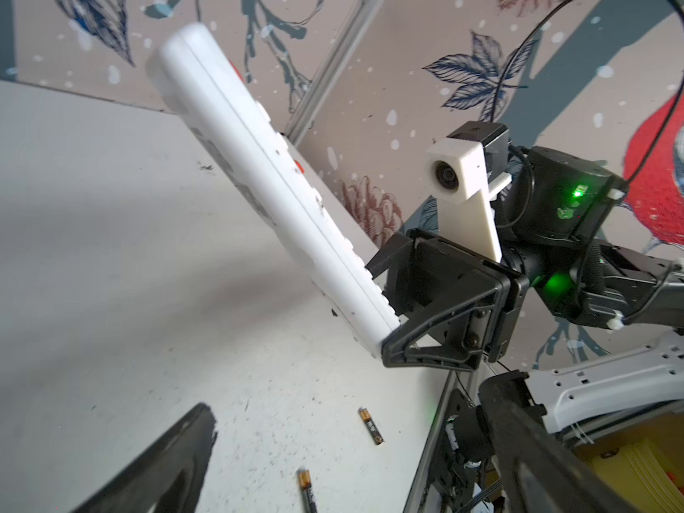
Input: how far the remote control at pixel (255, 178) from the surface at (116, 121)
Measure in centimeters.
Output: 52.4 cm.
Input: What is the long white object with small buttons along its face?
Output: A remote control
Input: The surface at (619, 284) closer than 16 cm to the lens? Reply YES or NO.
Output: NO.
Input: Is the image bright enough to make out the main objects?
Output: Yes, it is well lit
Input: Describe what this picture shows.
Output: A black robot gripper holds a white remote control above a white table with two small batteries on it, in front of a wall with a colourful plant pattern.
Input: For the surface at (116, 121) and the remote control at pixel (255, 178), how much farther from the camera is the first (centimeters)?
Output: 37.1 cm.
